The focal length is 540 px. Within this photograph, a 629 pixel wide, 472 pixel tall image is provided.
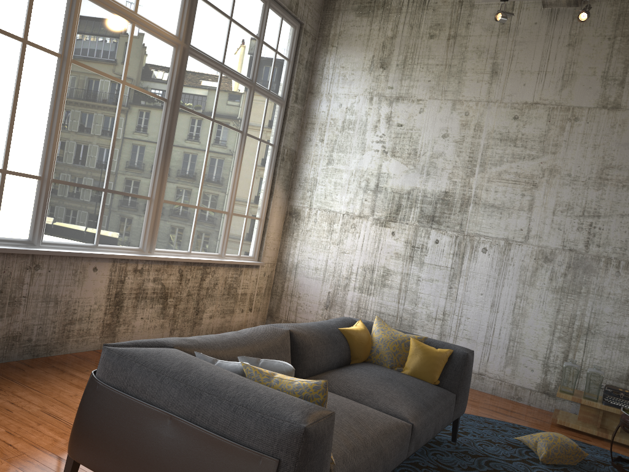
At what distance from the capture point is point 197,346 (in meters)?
2.97

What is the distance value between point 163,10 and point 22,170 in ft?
7.18

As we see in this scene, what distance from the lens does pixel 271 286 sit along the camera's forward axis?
26.5 feet

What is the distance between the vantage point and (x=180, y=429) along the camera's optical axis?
234 centimetres

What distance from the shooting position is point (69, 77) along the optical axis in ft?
15.4

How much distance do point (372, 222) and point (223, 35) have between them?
2998 millimetres

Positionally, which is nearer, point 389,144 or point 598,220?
point 598,220

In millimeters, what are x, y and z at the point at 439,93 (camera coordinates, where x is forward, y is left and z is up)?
(7045, -1617, 2075)

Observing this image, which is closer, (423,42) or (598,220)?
(598,220)

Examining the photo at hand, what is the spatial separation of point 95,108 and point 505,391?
5.43 meters

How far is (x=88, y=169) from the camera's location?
5.01 metres

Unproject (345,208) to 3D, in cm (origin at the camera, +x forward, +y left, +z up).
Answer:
(759, -43, 63)

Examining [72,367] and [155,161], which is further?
[155,161]

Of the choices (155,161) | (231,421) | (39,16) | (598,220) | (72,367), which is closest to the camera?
(231,421)

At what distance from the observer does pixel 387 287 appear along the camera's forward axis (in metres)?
7.25

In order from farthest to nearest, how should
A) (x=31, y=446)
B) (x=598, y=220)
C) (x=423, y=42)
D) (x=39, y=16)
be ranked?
(x=423, y=42) > (x=598, y=220) > (x=39, y=16) > (x=31, y=446)

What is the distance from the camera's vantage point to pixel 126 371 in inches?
101

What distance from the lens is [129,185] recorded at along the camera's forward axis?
5472mm

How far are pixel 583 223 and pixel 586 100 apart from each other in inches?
55.6

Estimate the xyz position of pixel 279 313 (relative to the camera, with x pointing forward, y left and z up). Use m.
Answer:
(8.00, 0.51, -0.88)

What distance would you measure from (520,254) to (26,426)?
5.36 m

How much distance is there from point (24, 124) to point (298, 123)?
4174mm

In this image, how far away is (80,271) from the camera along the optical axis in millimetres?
5063
